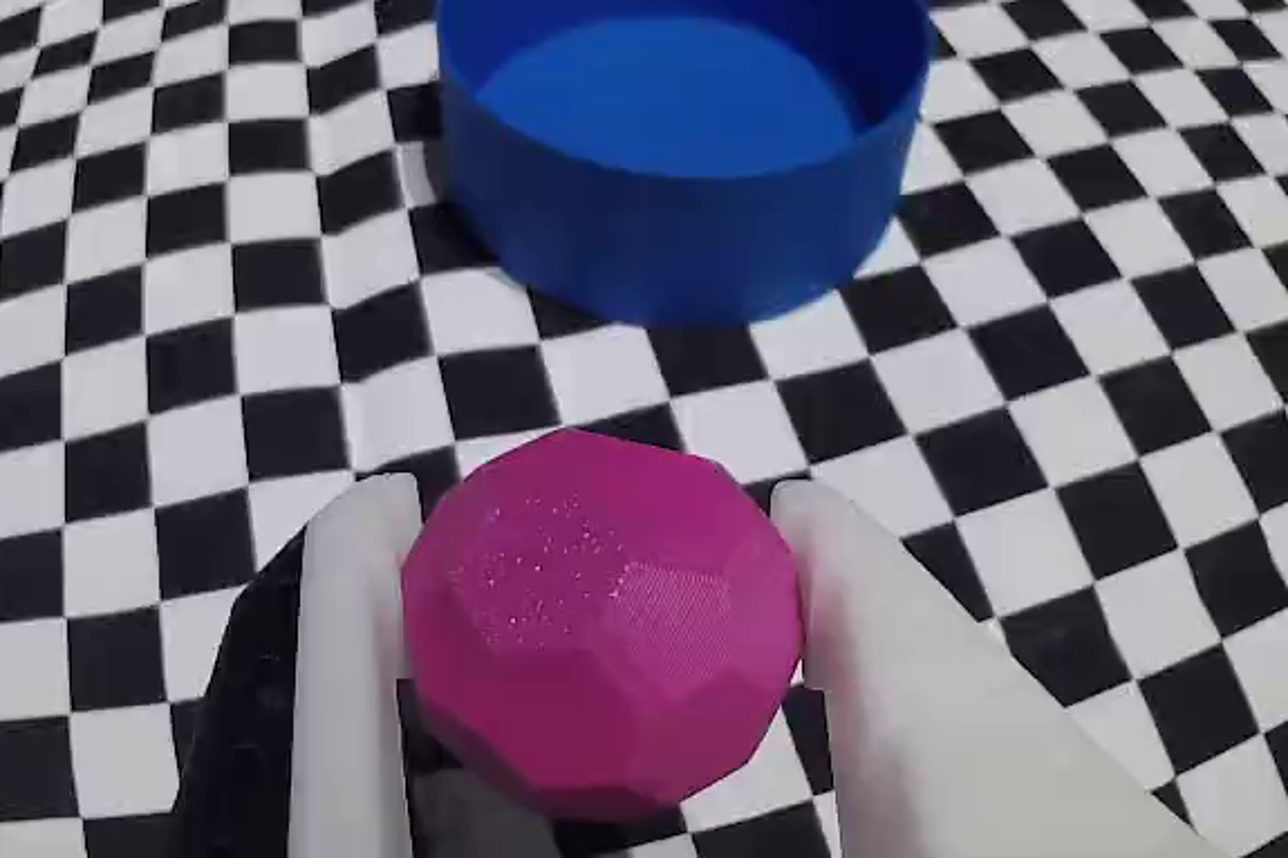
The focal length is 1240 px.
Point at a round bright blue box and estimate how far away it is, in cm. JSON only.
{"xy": [684, 61], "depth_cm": 29.0}
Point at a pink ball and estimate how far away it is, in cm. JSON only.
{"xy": [603, 599], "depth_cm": 9.7}
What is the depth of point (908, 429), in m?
0.223
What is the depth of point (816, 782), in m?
0.179
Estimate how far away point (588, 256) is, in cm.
22.7
